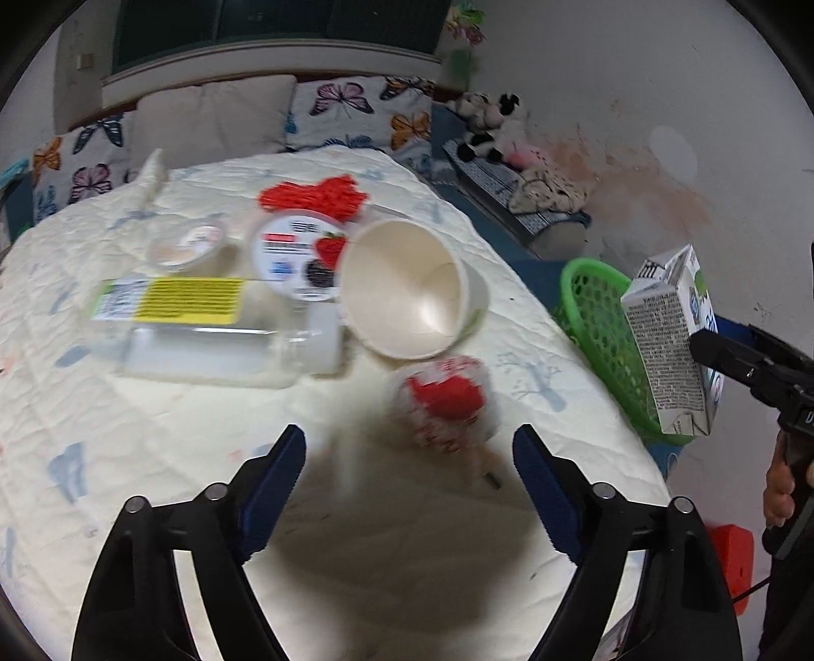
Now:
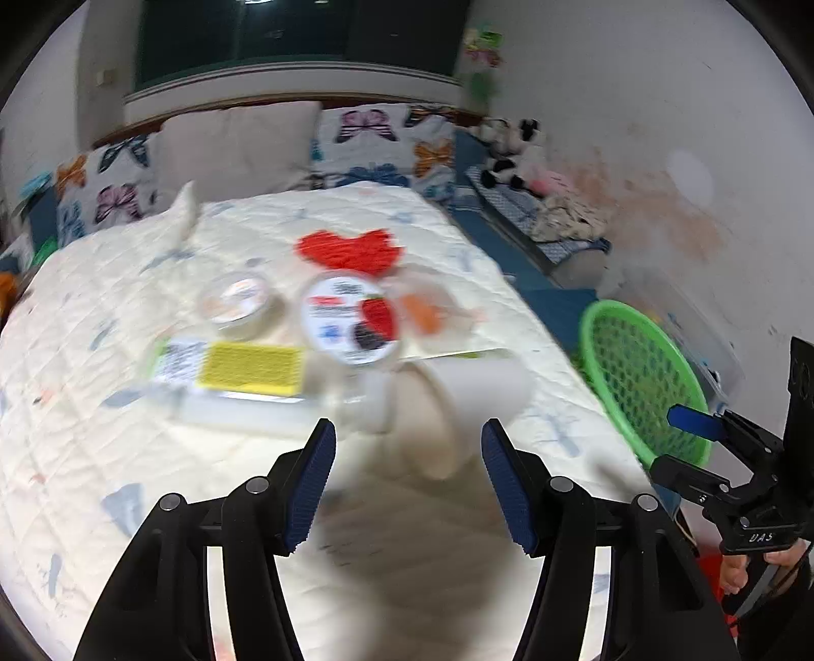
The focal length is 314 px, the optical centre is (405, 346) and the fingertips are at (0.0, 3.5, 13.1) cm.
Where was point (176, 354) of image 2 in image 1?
[118, 292]
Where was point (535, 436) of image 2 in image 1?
[515, 386]
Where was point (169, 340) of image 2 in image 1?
[114, 281]
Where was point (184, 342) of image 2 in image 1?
[128, 282]
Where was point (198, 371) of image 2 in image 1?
[136, 307]
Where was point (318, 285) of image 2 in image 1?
[273, 223]
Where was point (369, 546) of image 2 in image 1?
[319, 508]
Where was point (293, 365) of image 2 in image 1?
[234, 294]
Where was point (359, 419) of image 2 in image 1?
[307, 358]
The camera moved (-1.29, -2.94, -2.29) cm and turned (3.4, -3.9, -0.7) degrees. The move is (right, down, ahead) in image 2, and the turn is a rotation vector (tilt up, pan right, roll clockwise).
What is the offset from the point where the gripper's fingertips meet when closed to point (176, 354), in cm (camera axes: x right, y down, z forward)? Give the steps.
Same point in image 1: (118, 292)
Lens distortion: too large to triangulate
Depth by eye ≈ 15.3 cm
Right of the camera ≈ -13.9 cm
Down from the camera ≈ 0.5 cm
Offset = (right, down, depth) - fingertips = (-13.9, 0.5, 15.3) - (0.0, 3.5, 13.1) = (-13.9, -3.0, 2.2) cm
Between the fingers? no
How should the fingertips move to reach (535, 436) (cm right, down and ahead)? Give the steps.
Same point in image 1: (515, 386)
Lens distortion: too large to triangulate
Depth by eye ≈ 22.3 cm
Right of the camera ≈ 10.2 cm
Down from the camera ≈ 7.0 cm
Offset = (right, down, depth) - fingertips = (10.2, 7.0, 22.3) - (0.0, 3.5, 13.1) = (10.2, 3.5, 9.2) cm
Between the fingers? no
